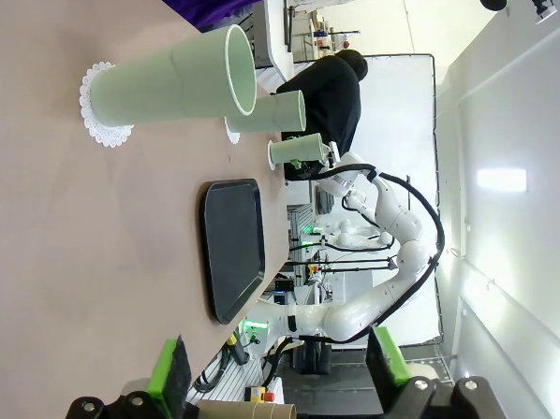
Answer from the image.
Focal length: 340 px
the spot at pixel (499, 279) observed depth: 279.5 cm.
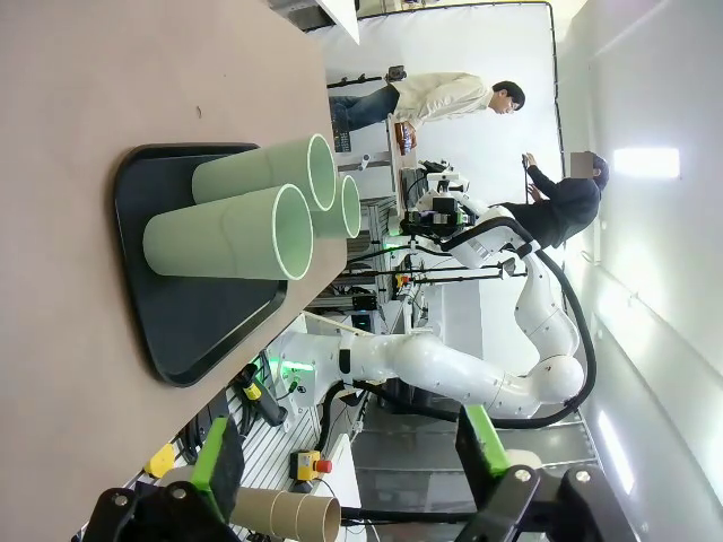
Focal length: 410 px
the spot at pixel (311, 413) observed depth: 115.3 cm.
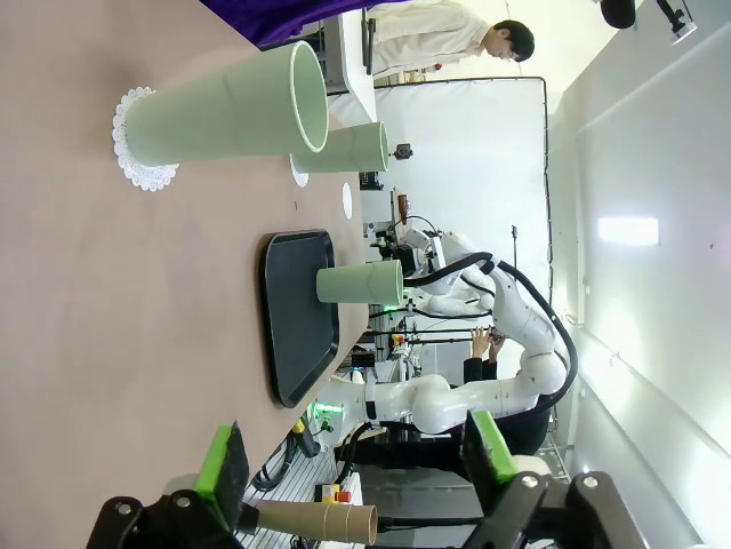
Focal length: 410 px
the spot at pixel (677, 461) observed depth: 189.0 cm.
